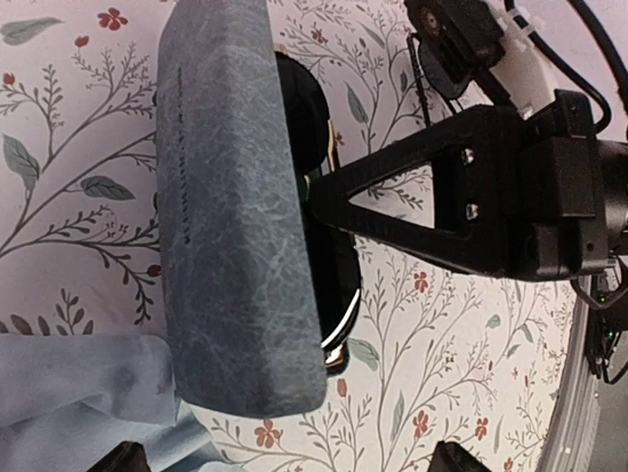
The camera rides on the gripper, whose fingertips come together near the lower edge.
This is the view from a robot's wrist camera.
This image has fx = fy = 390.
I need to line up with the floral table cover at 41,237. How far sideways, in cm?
left by 9.6 centimetres
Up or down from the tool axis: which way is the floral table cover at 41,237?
up
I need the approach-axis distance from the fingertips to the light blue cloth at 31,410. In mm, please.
18 millimetres
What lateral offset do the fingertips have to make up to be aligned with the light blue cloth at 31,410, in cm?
left by 9.3 centimetres
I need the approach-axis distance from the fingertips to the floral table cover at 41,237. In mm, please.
60 millimetres
